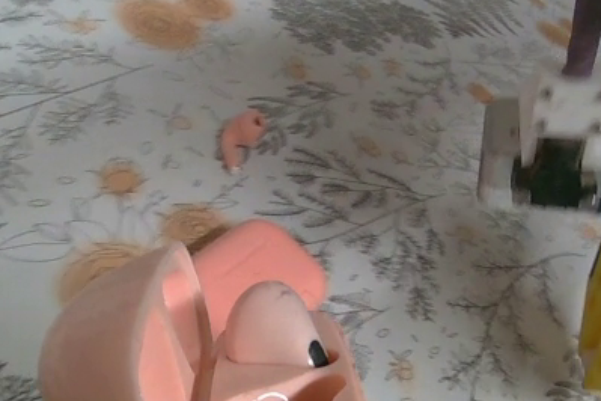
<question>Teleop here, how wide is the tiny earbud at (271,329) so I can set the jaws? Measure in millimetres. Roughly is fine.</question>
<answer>12 millimetres</answer>
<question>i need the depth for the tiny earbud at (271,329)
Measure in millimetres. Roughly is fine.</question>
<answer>82 millimetres</answer>
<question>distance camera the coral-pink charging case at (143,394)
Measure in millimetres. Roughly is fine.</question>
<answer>56 millimetres</answer>
